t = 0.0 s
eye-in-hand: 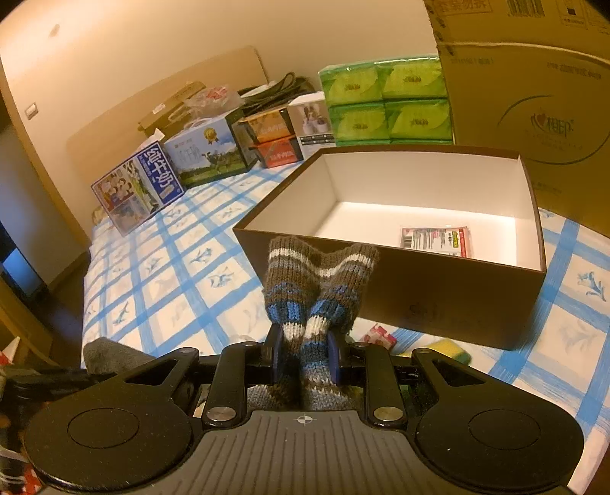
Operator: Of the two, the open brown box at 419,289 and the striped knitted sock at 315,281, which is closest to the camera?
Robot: striped knitted sock
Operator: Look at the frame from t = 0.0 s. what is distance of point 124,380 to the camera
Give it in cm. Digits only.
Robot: 6.3
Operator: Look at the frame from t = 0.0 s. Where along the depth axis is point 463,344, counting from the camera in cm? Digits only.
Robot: 26.2
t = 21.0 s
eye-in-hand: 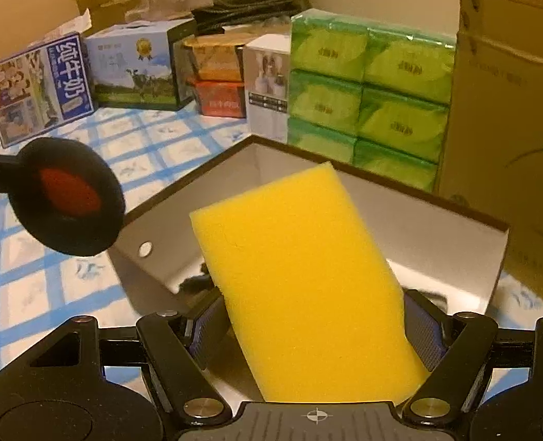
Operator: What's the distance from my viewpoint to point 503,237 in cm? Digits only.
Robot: 34.2
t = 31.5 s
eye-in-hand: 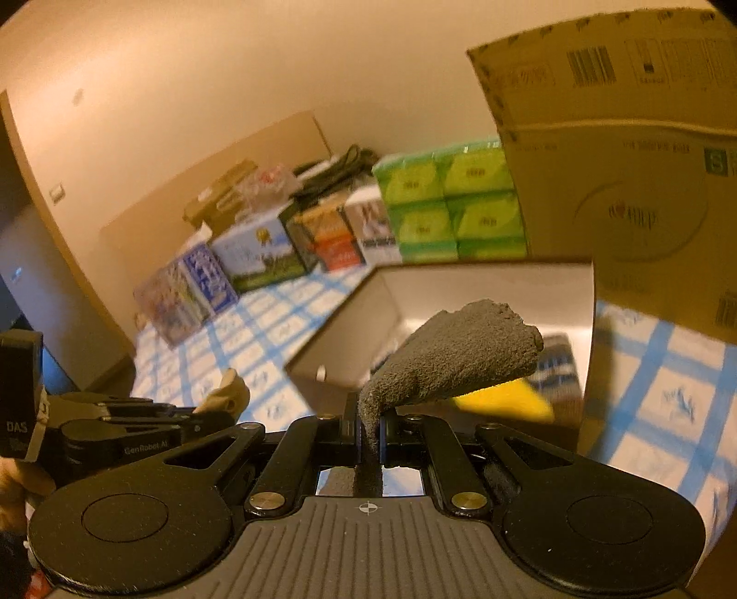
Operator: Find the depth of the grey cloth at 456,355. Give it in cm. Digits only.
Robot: 11.6
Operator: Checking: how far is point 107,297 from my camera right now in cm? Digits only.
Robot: 148.2
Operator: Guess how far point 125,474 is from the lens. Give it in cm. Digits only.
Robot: 5.5
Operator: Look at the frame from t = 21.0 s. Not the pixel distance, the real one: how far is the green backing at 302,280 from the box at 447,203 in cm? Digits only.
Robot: 29.7
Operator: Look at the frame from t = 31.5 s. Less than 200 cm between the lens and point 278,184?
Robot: Yep.
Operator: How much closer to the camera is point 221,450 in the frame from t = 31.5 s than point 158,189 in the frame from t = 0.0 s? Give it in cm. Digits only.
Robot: 80.0
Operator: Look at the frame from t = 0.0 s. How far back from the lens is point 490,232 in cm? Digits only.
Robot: 36.3
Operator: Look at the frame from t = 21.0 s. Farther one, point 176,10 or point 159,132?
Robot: point 176,10
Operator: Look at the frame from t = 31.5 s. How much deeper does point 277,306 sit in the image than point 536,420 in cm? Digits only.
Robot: 66.5
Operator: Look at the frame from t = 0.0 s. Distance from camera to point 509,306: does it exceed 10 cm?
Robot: Yep.
